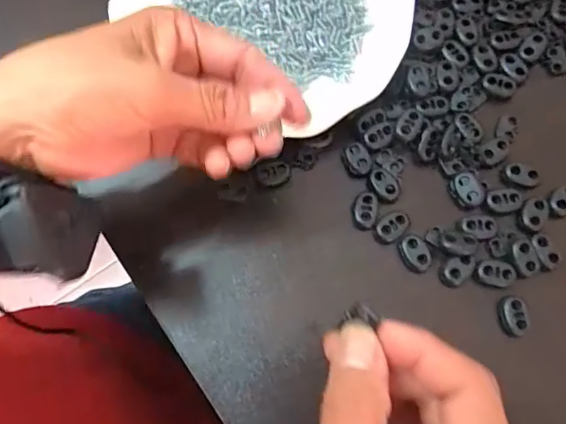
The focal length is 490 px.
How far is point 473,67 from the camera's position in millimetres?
312

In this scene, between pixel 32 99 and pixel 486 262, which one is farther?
pixel 486 262

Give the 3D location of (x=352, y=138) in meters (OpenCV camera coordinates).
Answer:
(0.042, -0.044, 0.297)

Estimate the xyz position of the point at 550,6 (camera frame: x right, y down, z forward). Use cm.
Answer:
(17.6, -13.5, 32.4)

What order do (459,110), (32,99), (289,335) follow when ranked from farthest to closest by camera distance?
(459,110) → (289,335) → (32,99)

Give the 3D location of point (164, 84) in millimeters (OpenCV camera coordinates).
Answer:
(-46, -50, 193)

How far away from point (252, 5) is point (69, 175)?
171 millimetres

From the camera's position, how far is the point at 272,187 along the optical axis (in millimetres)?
293

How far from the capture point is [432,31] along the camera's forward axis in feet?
1.027

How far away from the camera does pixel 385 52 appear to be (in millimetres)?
297

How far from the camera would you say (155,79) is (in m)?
0.192

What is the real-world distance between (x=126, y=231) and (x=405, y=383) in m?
0.179

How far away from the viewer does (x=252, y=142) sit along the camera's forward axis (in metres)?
0.214

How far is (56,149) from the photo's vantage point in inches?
7.83

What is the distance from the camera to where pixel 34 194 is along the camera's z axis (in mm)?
196

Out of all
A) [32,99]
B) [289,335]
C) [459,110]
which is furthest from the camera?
[459,110]

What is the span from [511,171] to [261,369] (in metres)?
0.184

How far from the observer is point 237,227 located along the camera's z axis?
0.290 meters

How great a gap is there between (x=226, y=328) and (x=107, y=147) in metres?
0.122

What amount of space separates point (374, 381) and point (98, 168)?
0.147 metres

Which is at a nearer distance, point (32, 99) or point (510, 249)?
point (32, 99)

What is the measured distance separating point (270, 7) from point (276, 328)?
201 mm

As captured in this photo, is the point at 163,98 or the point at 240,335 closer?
the point at 163,98
